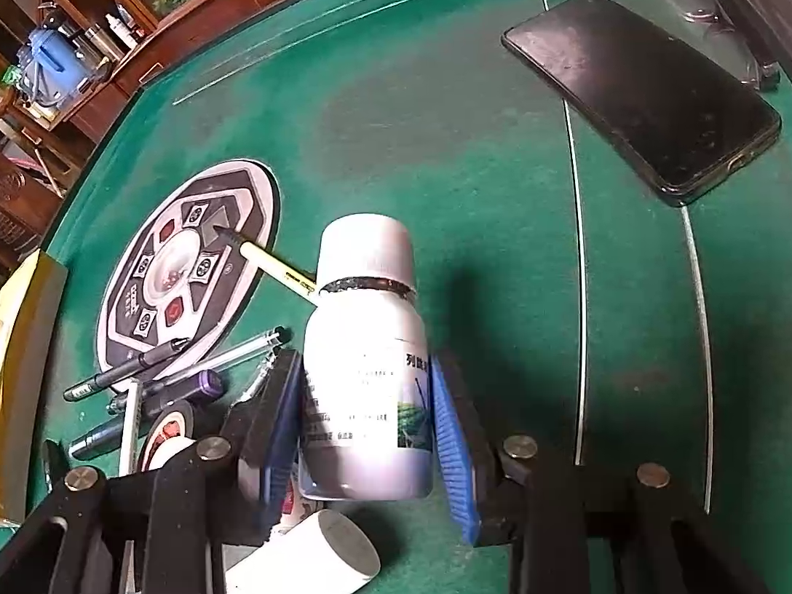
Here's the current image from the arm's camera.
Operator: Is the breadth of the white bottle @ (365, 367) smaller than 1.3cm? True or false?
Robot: false
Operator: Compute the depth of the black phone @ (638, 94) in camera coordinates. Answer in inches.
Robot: 6.4in
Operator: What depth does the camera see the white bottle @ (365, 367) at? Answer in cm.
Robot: 9.4cm
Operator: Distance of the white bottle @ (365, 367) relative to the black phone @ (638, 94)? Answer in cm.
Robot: 16.7cm
